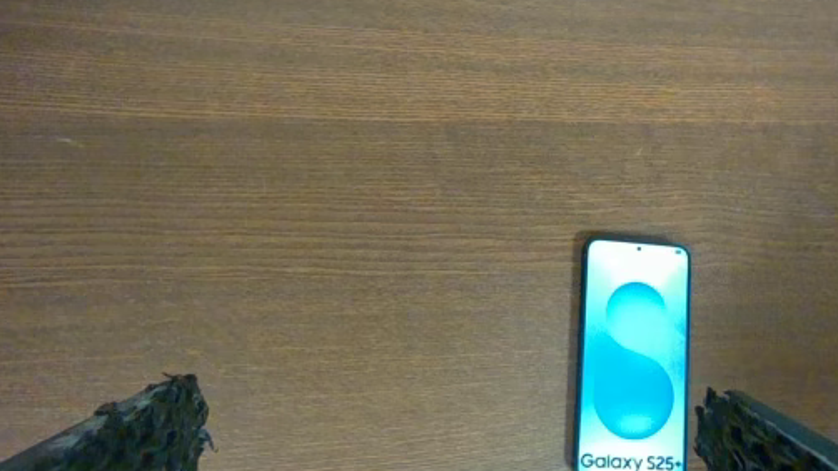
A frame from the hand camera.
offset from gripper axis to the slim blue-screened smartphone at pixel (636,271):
4.7in to the right, 4.7in down
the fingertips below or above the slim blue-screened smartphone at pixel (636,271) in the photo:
below
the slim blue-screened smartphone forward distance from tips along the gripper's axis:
9.8in
